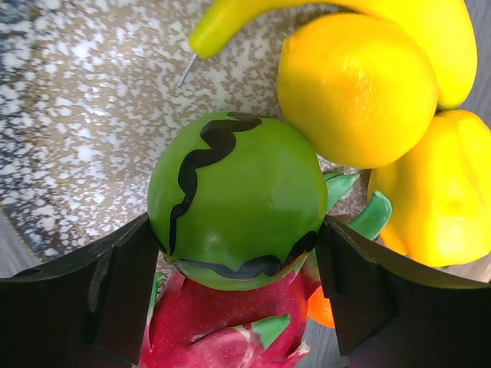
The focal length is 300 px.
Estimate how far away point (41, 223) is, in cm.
16.0
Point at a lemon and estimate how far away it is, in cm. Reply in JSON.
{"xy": [358, 87], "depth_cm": 12.1}
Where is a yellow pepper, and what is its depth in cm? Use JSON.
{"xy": [437, 187], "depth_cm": 15.7}
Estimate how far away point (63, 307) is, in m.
0.063
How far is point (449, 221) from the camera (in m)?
0.158
